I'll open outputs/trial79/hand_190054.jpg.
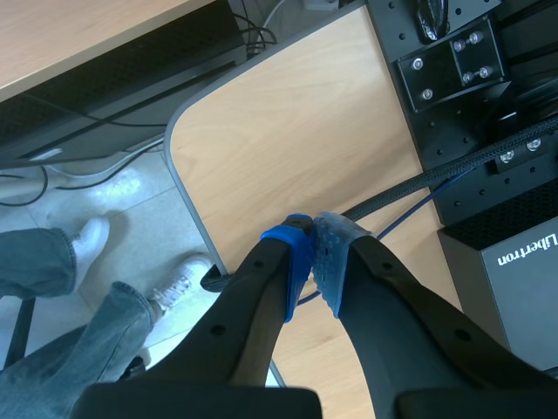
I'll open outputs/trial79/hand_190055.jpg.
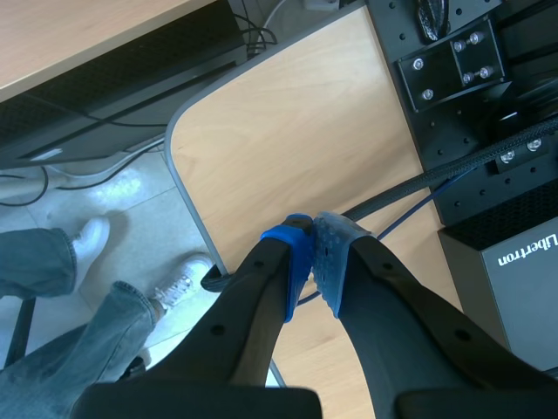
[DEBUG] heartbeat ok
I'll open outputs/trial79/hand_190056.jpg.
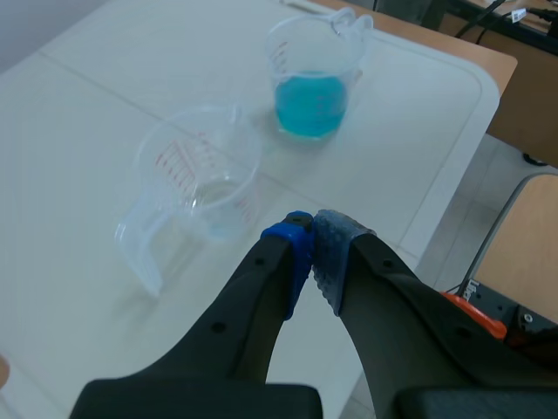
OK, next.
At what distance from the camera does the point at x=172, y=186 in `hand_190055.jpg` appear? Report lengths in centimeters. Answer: ~105.0 cm
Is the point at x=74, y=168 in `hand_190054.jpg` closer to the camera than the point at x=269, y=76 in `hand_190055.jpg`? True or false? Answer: False
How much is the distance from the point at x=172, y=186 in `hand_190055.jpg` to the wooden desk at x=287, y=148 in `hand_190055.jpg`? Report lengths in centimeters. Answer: ~78.0 cm
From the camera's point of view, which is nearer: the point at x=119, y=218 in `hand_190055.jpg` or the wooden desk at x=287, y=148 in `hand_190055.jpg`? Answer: The wooden desk at x=287, y=148 in `hand_190055.jpg`
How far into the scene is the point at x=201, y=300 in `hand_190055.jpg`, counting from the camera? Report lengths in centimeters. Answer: ~111.4 cm
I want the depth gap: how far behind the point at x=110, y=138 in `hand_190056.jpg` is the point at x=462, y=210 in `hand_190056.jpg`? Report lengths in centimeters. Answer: ~74.4 cm
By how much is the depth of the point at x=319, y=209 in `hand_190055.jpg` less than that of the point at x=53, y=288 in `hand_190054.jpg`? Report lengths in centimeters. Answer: 59.5 cm
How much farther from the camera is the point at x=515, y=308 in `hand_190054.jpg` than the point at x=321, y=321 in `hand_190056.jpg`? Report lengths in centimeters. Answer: 4.8 cm
